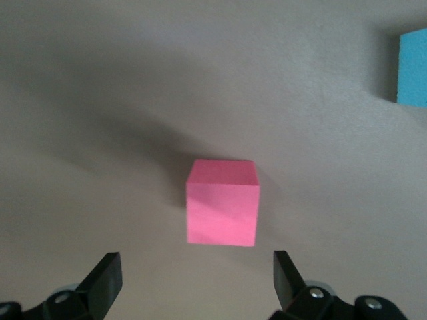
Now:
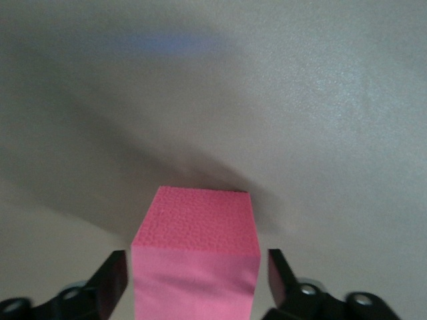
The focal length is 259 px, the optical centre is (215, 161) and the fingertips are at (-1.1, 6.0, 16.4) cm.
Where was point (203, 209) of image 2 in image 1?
[225, 168]
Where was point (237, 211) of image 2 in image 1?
[245, 170]
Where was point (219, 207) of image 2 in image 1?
[234, 167]
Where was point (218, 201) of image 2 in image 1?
[234, 165]
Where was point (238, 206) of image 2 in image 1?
[246, 167]
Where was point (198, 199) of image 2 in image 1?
[221, 164]
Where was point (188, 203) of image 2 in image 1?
[215, 166]
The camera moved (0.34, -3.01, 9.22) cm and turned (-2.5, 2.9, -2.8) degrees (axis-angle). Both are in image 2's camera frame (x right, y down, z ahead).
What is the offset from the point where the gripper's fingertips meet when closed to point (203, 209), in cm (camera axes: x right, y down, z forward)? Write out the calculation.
In image 1: (225, 168)
Lens distortion: small
Corrected for the turn = (225, 168) rotated by (2.5, -2.9, 2.8) degrees = (212, 157)
Shift in y = 157 - 209 = -52 px
Pixels from centre = 157 - 161 = -4 px
Depth = (focal length * move down - pixels from centre * move ahead) / shift = (259 * (-3.01) - (-4) * 9.22) / (-52) = (-779.59 - (-36.88)) / (-52) = -742.71 / (-52) = 14.3 cm
Right of the camera = (x - centre x) * depth / focal length = (203 - 215) * 14.3 / 259 = -0.7 cm
Down from the camera = (y - centre y) * depth / focal length = (209 - 161) * 14.3 / 259 = 2.7 cm
Offset = (right, down, depth) - fingertips = (-0.7, 2.7, 14.3) - (-1.1, 6.0, 16.4) = (0.4, -3.3, -2.1) cm
If I closed now, would that point be between the fingertips? no
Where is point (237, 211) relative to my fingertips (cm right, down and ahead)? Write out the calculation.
In image 1: (245, 170)
Lens distortion: small
Corrected for the turn = (245, 170) rotated by (2.5, -2.9, 2.8) degrees = (232, 160)
Shift in y = 160 - 211 = -51 px
Pixels from centre = 160 - 161 = -1 px
Depth = (focal length * move down - pixels from centre * move ahead) / shift = (259 * (-3.01) - (-1) * 9.22) / (-51) = (-779.59 - (-9.22)) / (-51) = -770.37 / (-51) = 15.1 cm
Right of the camera = (x - centre x) * depth / focal length = (237 - 215) * 15.1 / 259 = 1.3 cm
Down from the camera = (y - centre y) * depth / focal length = (211 - 161) * 15.1 / 259 = 2.9 cm
Offset = (right, down, depth) - fingertips = (1.3, 2.9, 15.1) - (-1.1, 6.0, 16.4) = (2.4, -3.1, -1.3) cm
If I closed now, would that point be between the fingertips? no
